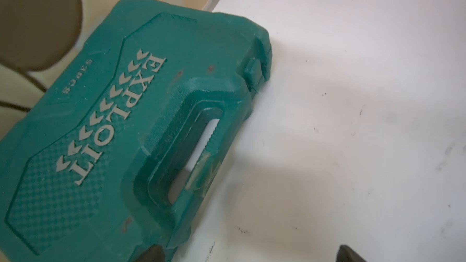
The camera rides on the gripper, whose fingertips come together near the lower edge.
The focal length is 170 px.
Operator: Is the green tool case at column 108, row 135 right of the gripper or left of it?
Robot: For the green tool case, it's left.
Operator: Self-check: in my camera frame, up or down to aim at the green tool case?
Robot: Up, in the camera frame.
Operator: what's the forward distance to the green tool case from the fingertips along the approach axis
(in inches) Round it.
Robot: About 3 inches.
